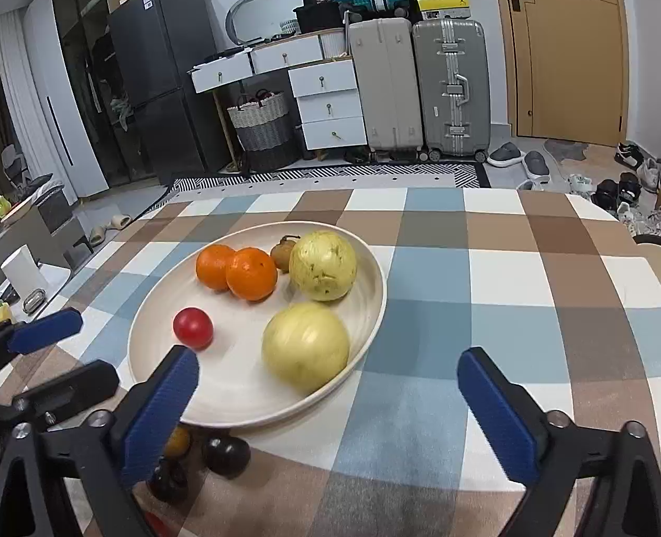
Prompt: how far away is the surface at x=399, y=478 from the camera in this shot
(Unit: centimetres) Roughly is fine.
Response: 14 centimetres

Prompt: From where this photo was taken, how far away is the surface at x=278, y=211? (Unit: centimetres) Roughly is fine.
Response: 39 centimetres

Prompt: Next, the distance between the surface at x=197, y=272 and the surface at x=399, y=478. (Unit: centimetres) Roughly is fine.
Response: 22 centimetres

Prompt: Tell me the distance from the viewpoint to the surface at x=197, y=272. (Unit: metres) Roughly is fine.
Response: 0.26 metres

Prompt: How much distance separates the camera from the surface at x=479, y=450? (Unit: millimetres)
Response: 136 millimetres

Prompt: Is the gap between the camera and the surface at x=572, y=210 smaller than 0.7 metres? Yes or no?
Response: yes

